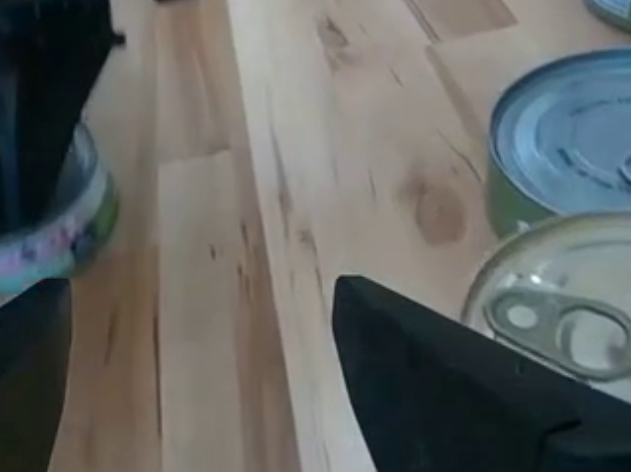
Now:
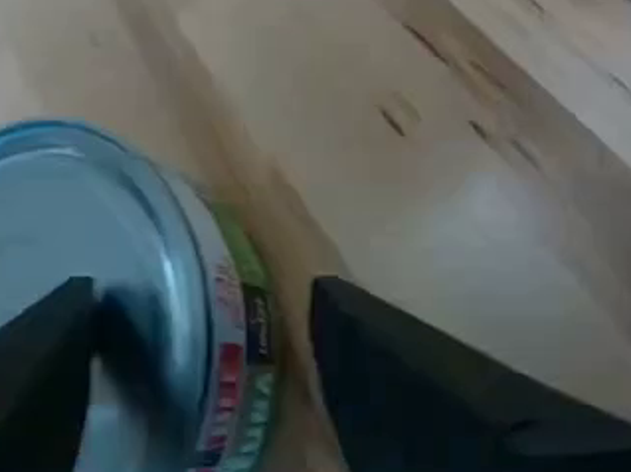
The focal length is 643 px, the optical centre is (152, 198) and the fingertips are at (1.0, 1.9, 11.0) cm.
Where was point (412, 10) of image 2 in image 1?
[248, 222]
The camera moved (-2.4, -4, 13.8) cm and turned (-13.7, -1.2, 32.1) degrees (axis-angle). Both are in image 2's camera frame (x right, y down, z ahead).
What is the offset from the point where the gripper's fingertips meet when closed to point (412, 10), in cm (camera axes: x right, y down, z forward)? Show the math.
In image 1: (248, 222)
Lens distortion: small
Without the rotation = (248, 222) rotated by (13.7, 1.2, -32.1) degrees = (219, 13)
Disparity in x = 219 - 412 = -193 px
Pixels from centre = 219 - 152 = 67 px
Depth = (focal length × move right - pixels from centre × move ahead) / disparity = (643 × (-2.4) - 67 × 13.8) / (-193) = (-1543.2 - 924.6) / (-193) = -2467.8 / (-193) = 12.8 cm
Right of the camera = (x - centre x) × depth / focal length = (412 - 152) × 12.8 / 643 = 5.2 cm
Down from the camera = (y - centre y) × depth / focal length = (10 - 198) × 12.8 / 643 = -3.7 cm
From the fingertips = (right, down, depth) - fingertips = (5.2, -3.7, 12.8) - (1.0, 1.9, 11.0) = (4.2, -5.6, 1.8) cm
Between the fingers? no
